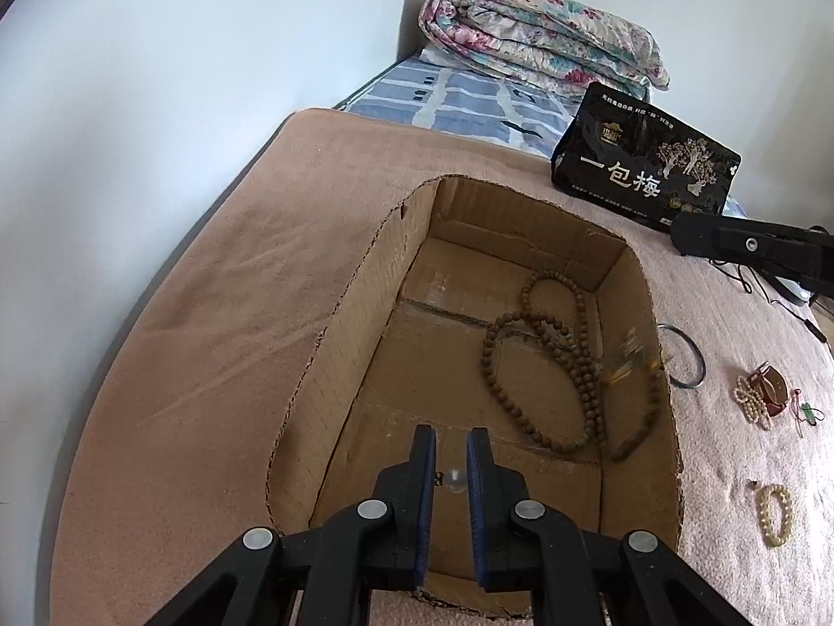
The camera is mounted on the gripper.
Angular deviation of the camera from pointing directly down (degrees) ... 41
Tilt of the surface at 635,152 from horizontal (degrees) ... 73
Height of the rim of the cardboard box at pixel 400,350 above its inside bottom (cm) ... 5.5
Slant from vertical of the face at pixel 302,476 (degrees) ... 10
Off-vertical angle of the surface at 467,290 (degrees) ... 88
